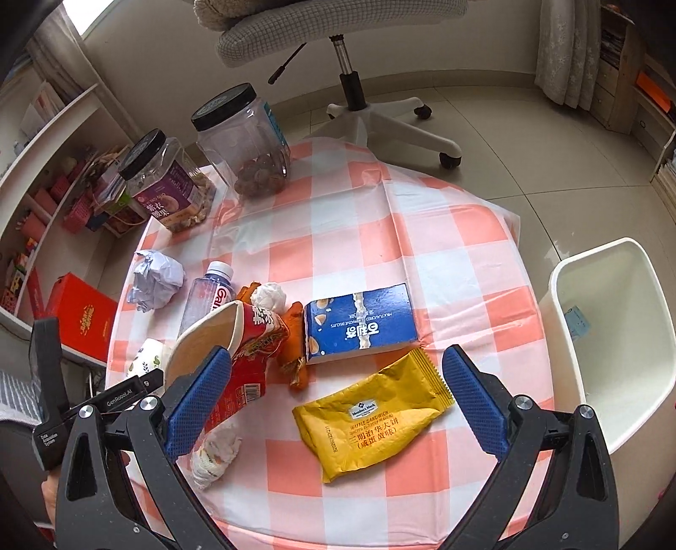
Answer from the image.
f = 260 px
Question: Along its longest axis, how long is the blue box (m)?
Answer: Around 0.094 m, longest side.

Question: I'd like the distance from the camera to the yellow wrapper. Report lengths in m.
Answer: The depth is 0.188 m.

